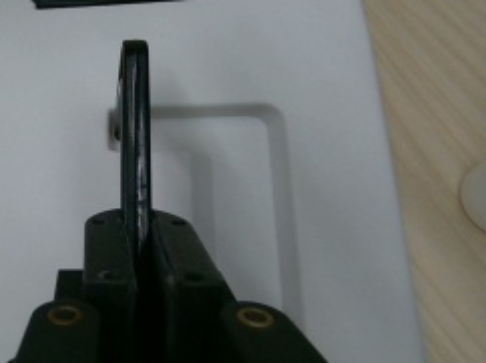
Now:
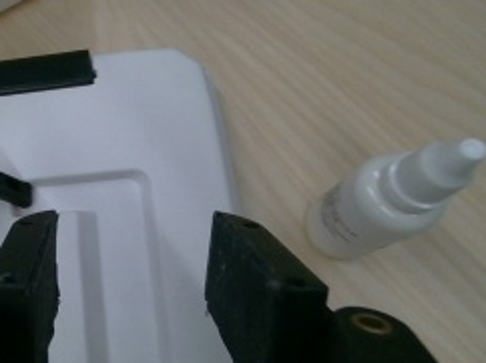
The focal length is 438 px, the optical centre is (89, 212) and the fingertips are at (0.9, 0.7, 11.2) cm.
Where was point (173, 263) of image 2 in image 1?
[310, 223]
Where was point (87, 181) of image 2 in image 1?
[201, 116]
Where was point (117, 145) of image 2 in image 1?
[243, 73]
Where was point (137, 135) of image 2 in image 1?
[269, 62]
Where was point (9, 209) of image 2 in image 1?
[105, 140]
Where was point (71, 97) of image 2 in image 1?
[187, 11]
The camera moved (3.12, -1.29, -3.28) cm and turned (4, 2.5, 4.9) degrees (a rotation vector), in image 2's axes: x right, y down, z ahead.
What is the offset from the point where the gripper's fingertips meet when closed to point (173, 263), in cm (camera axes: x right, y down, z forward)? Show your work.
Same point in image 1: (310, 223)
Lens distortion: small
With the camera's turn undone = (310, 223) rotated by (-4, -2.5, -4.9) degrees = (289, 235)
Parallax in x = 289 − 173 = 116 px
Pixels from centre = 289 − 89 = 200 px
Depth = (focal length × move right − pixels from centre × move ahead) ÷ parallax = (438 × 3.12 − 200 × (-3.28)) ÷ 116 = (1366.56 − (-656)) ÷ 116 = 2022.56 ÷ 116 = 17.4 cm
Right of the camera = (x − centre x) × depth ÷ focal length = (173 − 89) × 17.4 ÷ 438 = 3.3 cm
Down from the camera = (y − centre y) × depth ÷ focal length = (263 − 212) × 17.4 ÷ 438 = 2.0 cm
Offset = (right, down, depth) − fingertips = (3.3, 2.0, 17.4) − (0.9, 0.7, 11.2) = (2.4, 1.3, 6.2) cm
Between the fingers? no
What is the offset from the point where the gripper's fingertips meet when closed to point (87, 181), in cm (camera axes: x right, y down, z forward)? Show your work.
Same point in image 1: (201, 116)
Lens distortion: small
With the camera's turn undone = (201, 116) rotated by (-4, -2.5, -4.9) degrees = (172, 140)
Parallax in x = 172 − 87 = 85 px
Pixels from centre = 172 − 89 = 83 px
Depth = (focal length × move right − pixels from centre × move ahead) ÷ parallax = (438 × 3.12 − 83 × (-3.28)) ÷ 85 = (1366.56 − (-272.24)) ÷ 85 = 1638.8 ÷ 85 = 19.3 cm
Right of the camera = (x − centre x) × depth ÷ focal length = (87 − 89) × 19.3 ÷ 438 = -0.1 cm
Down from the camera = (y − centre y) × depth ÷ focal length = (181 − 212) × 19.3 ÷ 438 = -1.4 cm
Offset = (right, down, depth) − fingertips = (-0.1, -1.4, 19.3) − (0.9, 0.7, 11.2) = (-1.0, -2.1, 8.1) cm
Between the fingers? no
